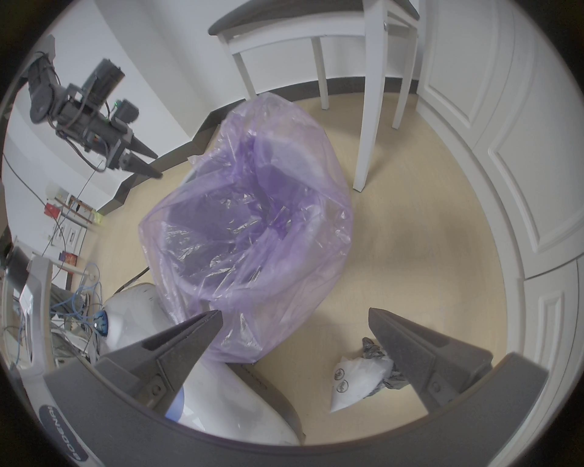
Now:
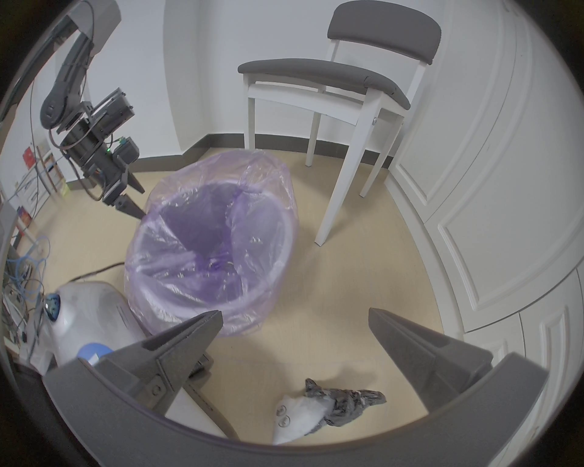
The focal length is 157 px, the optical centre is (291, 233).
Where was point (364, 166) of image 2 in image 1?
[389, 95]
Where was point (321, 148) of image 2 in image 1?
[335, 86]
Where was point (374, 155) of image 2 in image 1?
[397, 81]
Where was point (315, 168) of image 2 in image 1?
[334, 110]
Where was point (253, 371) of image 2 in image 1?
[309, 335]
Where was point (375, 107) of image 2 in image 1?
[380, 9]
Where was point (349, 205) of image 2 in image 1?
[382, 140]
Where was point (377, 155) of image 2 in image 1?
[400, 80]
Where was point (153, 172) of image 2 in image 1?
[172, 168]
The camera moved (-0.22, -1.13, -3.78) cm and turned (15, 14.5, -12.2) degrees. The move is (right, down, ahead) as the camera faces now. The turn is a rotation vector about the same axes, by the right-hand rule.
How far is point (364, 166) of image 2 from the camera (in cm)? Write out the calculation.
Same point in image 1: (389, 95)
Lens distortion: too large to triangulate
Depth by eye ≈ 91.1 cm
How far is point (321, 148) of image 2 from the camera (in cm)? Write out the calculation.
Same point in image 1: (335, 86)
Lens distortion: too large to triangulate
Depth by eye ≈ 84.7 cm
